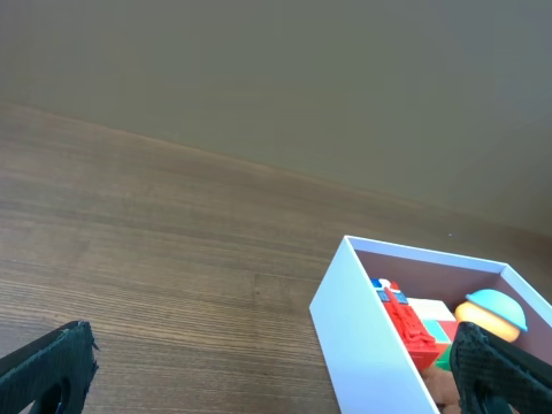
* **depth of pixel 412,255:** 350 mm
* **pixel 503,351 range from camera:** 76 mm
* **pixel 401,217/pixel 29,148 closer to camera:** pixel 29,148
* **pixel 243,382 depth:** 278 mm
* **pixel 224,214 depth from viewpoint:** 468 mm
